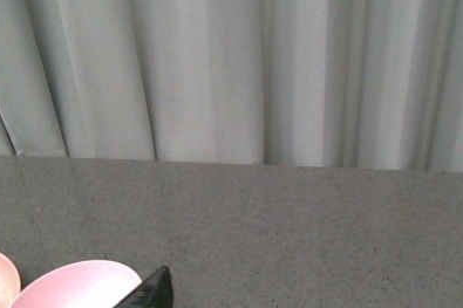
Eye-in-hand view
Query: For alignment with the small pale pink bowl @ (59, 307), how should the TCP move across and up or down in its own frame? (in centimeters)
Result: left by 23.4 cm, down by 27.3 cm
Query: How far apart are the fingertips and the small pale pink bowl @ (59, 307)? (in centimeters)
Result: 43.9 cm
